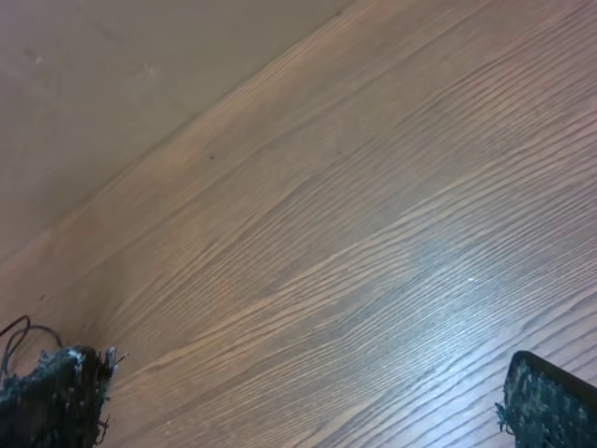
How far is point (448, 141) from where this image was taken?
47.7 cm

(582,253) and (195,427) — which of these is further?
(195,427)

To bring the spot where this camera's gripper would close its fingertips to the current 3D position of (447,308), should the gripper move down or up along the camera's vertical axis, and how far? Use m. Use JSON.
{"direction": "down", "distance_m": 0.051}

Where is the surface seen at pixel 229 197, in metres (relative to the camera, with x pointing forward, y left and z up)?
(0.607, 0.102, 0.040)

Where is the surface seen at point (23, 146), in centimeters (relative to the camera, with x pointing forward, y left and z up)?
(66.0, 44.4, 12.6)

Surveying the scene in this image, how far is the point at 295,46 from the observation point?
666mm

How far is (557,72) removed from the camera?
446mm

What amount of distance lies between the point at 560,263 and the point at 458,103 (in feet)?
0.735

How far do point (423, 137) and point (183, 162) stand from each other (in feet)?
1.304

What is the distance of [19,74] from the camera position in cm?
57.6

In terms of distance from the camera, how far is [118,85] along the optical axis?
633mm

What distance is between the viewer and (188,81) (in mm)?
666

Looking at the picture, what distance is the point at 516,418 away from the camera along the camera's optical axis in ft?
0.290

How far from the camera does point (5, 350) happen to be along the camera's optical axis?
71.5 cm

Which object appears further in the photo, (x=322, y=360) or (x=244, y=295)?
(x=244, y=295)

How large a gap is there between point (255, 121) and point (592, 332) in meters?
0.512

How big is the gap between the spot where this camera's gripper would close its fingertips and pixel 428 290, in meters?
0.357

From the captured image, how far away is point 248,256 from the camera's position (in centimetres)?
55.0

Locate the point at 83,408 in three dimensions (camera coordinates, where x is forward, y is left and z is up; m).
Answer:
(0.083, 0.044, -0.038)

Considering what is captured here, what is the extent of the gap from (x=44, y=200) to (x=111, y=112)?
0.771ft

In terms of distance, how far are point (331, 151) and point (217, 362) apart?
12.35 inches

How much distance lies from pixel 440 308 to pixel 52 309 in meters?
0.638

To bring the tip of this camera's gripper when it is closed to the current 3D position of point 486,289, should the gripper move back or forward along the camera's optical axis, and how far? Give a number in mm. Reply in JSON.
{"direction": "forward", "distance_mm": 303}

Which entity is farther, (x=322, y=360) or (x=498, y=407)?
(x=322, y=360)

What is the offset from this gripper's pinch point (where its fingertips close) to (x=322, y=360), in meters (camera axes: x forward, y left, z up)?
(0.354, -0.025, -0.117)

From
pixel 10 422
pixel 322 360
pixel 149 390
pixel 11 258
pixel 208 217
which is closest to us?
pixel 10 422

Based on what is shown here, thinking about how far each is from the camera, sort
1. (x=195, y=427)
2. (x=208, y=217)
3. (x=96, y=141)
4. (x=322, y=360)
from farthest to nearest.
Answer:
1. (x=96, y=141)
2. (x=208, y=217)
3. (x=195, y=427)
4. (x=322, y=360)
